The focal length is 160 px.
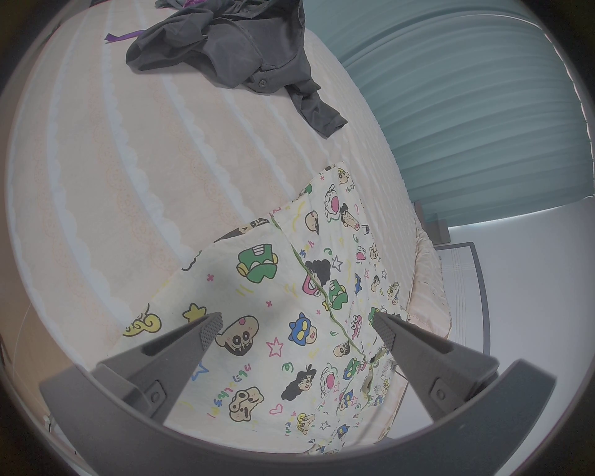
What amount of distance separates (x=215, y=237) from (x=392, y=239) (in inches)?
22.48

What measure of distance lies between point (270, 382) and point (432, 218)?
6.262 feet

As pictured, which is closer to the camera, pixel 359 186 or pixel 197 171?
pixel 197 171

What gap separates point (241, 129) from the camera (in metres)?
0.184

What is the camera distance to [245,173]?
18.1 cm

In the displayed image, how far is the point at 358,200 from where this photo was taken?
368 millimetres

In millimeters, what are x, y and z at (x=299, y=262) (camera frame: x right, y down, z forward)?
(3, 30, 200)

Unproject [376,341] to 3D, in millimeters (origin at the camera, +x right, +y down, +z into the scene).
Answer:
(202, 265, 345)

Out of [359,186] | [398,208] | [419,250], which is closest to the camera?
[359,186]

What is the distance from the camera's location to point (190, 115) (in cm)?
13.8

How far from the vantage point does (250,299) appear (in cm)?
16.4

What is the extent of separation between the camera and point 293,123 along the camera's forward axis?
0.258 meters

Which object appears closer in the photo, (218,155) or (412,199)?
(218,155)

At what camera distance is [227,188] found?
16.4 cm

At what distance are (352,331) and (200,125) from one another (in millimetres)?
401

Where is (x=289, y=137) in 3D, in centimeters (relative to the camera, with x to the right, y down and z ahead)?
(-1.4, -17.0, 24.3)

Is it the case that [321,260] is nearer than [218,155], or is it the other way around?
[218,155]

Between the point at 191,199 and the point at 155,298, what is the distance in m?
0.097

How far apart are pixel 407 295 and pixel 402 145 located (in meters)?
1.203

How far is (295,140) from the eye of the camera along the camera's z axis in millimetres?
252

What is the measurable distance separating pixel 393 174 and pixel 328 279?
0.818 metres

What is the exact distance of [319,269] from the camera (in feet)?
0.771

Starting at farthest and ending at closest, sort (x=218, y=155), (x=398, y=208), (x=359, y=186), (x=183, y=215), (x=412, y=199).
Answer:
1. (x=412, y=199)
2. (x=398, y=208)
3. (x=359, y=186)
4. (x=218, y=155)
5. (x=183, y=215)
